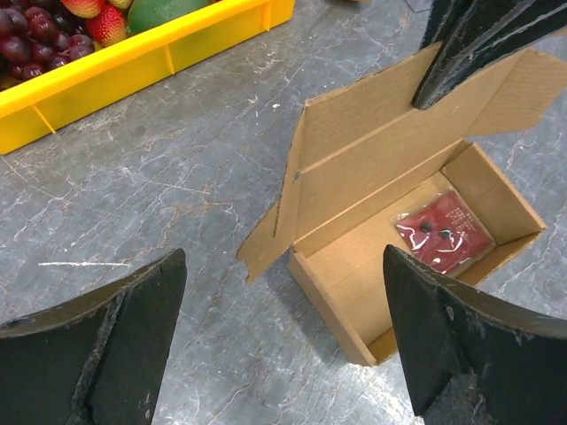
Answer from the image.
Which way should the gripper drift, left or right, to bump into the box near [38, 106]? left
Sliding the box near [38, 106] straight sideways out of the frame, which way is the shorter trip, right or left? left
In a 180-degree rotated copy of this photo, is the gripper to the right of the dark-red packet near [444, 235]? yes
